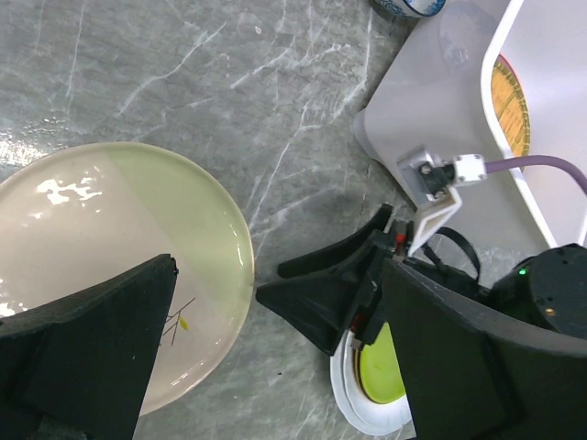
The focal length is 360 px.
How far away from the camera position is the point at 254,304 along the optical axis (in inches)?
13.84

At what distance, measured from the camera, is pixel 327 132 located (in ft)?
1.301

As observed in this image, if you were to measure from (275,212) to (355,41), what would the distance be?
22.6cm

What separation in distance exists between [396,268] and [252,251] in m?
0.215

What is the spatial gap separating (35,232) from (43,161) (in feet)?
0.162

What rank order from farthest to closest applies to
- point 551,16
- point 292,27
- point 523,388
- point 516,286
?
point 551,16 > point 292,27 > point 516,286 > point 523,388

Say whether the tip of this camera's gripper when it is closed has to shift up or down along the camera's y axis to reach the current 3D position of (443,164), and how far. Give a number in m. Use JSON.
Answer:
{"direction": "up", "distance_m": 0.056}

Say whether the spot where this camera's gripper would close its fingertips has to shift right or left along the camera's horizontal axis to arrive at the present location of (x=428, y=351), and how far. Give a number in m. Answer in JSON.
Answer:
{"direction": "right", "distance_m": 0.043}

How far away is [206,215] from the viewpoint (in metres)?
0.318

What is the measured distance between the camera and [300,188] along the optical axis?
378mm

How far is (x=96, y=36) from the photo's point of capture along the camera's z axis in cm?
26.4

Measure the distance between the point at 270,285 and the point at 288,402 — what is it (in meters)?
0.168

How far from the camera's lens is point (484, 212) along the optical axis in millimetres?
374

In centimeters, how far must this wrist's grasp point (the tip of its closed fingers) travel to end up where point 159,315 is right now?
4.9

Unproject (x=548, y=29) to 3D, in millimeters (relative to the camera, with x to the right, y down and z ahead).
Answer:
(357, -268, 495)

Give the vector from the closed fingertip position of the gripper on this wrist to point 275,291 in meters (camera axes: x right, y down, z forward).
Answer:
(-0.007, 0.038, 0.139)

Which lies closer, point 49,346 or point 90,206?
point 49,346

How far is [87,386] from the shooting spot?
3.42 inches

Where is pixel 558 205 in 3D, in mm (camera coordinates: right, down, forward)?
(330, -21, 440)

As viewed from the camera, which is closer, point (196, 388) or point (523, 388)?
point (523, 388)

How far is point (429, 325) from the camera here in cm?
9.7

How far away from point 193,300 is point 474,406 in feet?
0.880

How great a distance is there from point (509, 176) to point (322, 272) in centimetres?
18.4

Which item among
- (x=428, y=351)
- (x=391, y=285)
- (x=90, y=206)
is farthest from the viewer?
(x=90, y=206)

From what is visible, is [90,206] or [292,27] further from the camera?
[292,27]

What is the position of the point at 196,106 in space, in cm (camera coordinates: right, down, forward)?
(-8.3, -10.0, 31.0)

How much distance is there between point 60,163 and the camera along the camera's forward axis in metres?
0.248
